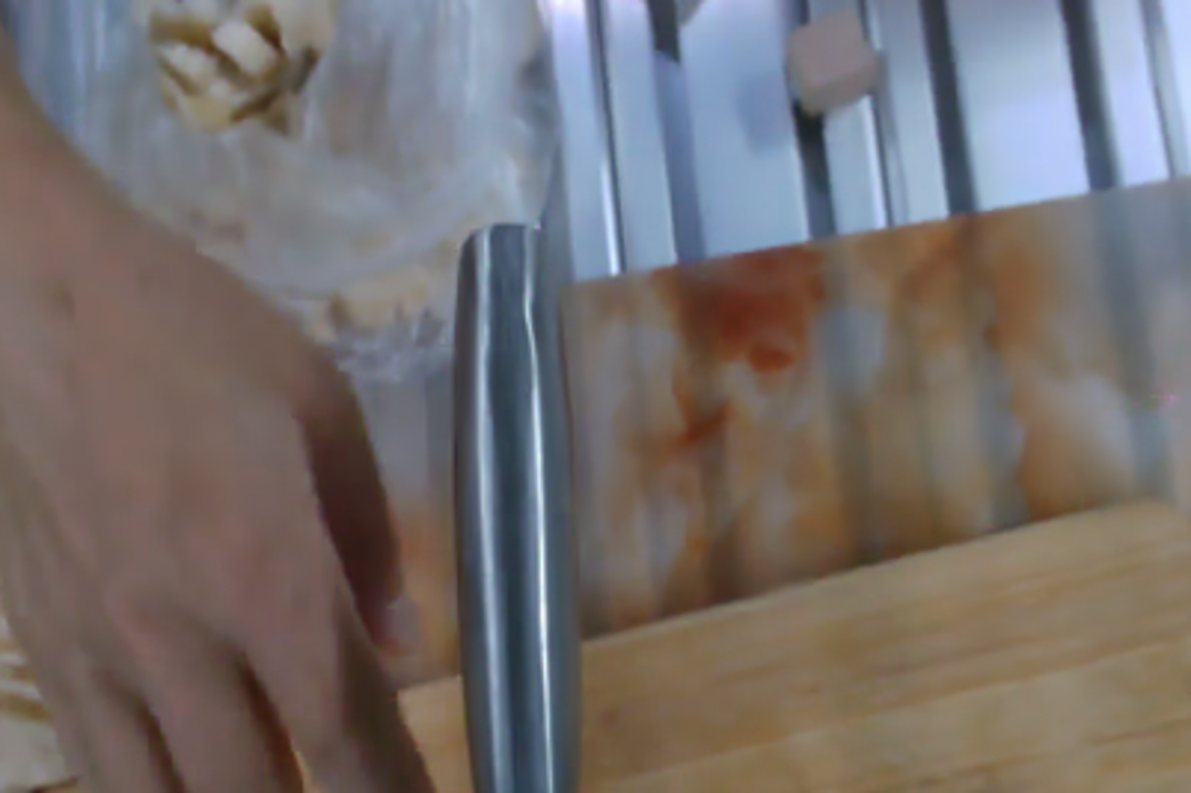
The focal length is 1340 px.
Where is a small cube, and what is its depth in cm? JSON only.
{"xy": [830, 51], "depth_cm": 39.1}
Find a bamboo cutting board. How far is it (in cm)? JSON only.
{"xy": [966, 708], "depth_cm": 36.0}
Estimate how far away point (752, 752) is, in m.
0.366
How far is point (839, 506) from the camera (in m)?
0.390
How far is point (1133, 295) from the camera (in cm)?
38.7
